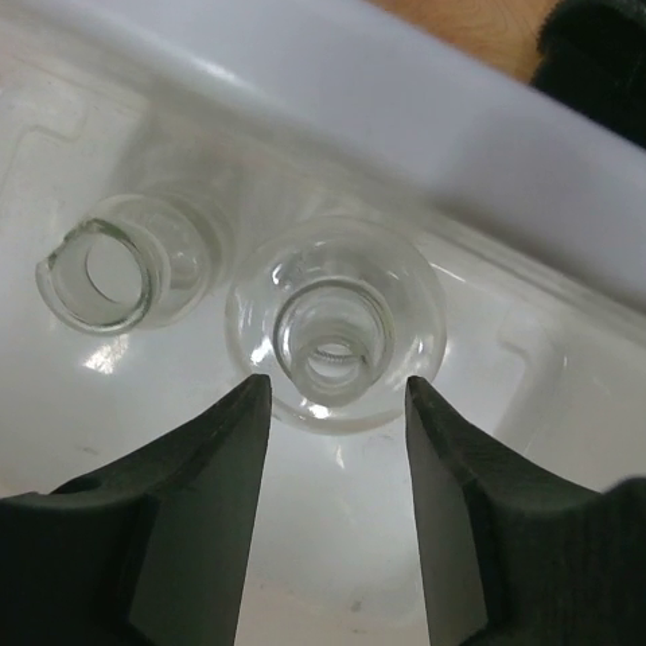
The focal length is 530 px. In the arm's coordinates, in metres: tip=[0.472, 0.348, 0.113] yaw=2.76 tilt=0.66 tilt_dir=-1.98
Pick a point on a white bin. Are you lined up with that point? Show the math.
White bin: at (579, 202)
Spot straight below the gripper: (337, 380)
Offset right in the picture ≈ 0.024 m
Offset up in the picture ≈ 0.051 m
Picture right, in the arm's axes = (cos(yaw), sin(yaw)) = (cos(2.76), sin(2.76)) = (-0.928, 0.372)
Picture up, in the arm's axes = (-sin(yaw), cos(yaw)) = (-0.372, -0.928)
Move = offset right × picture right + offset up × picture up = 0.024 × (-0.928, 0.372) + 0.051 × (-0.372, -0.928) = (-0.041, -0.038) m
New position = tip + move = (0.472, 0.348) + (-0.041, -0.038) = (0.431, 0.310) m
Distance to move = √((-0.041)² + (-0.038)²) = 0.056 m
Lined up (within 0.02 m)? 0.056 ≥ 0.02, so no
